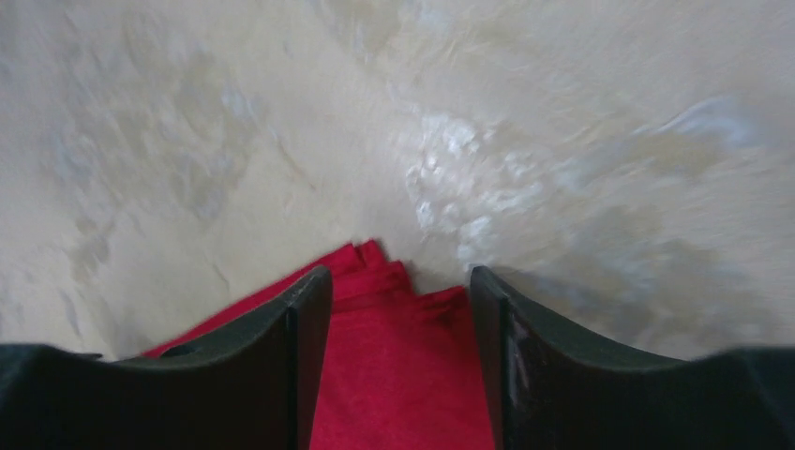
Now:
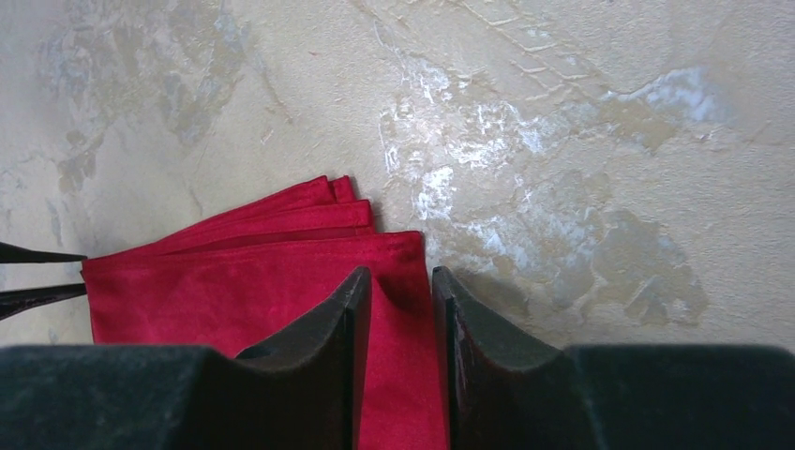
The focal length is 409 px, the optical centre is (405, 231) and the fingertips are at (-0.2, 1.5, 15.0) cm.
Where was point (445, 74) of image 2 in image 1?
[470, 124]
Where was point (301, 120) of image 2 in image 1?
[323, 185]
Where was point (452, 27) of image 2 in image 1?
[471, 77]
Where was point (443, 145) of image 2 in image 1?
[477, 195]
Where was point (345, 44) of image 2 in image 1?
[361, 105]
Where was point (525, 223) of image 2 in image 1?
[573, 263]
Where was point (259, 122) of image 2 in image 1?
[279, 191]
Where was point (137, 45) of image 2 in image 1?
[142, 127]
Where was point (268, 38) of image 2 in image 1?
[279, 108]
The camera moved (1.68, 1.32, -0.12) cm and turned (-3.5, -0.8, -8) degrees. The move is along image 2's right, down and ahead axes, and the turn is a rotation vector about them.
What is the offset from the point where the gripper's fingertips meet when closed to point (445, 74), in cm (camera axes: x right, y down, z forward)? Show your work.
Same point in image 1: (470, 124)
Lens distortion: small
Corrected for the turn = (470, 124) rotated by (3.5, 0.8, 8) degrees = (493, 107)
Parallax in x = 493 - 445 = 48 px
Pixels from centre = 493 - 405 = 88 px
Depth = (focal length * move right - pixels from centre * move ahead) / parallax = (409 * 1.68 - 88 * (-0.12)) / 48 = (687.12 - (-10.56)) / 48 = 697.68 / 48 = 14.5 cm
Right of the camera = (x - centre x) * depth / focal length = (445 - 405) * 14.5 / 409 = 1.4 cm
Down from the camera = (y - centre y) * depth / focal length = (74 - 231) * 14.5 / 409 = -5.6 cm
Offset = (right, down, depth) - fingertips = (1.4, -5.6, 14.5) - (-0.2, 1.5, 15.0) = (1.6, -7.1, -0.5) cm
Would closing now pinch that exact spot? no
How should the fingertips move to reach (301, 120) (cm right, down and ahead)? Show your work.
Same point in image 1: (323, 185)
Lens distortion: small
Corrected for the turn = (323, 185) rotated by (3.5, 0.8, 8) degrees = (337, 149)
Parallax in x = 337 - 301 = 36 px
Pixels from centre = 337 - 405 = -68 px
Depth = (focal length * move right - pixels from centre * move ahead) / parallax = (409 * 1.68 - (-68) * (-0.12)) / 36 = (687.12 - 8.16) / 36 = 678.96 / 36 = 18.9 cm
Right of the camera = (x - centre x) * depth / focal length = (301 - 405) * 18.9 / 409 = -4.8 cm
Down from the camera = (y - centre y) * depth / focal length = (120 - 231) * 18.9 / 409 = -5.1 cm
Offset = (right, down, depth) - fingertips = (-4.8, -5.1, 18.9) - (-0.2, 1.5, 15.0) = (-4.6, -6.6, 3.9) cm
Would closing now pinch that exact spot? no
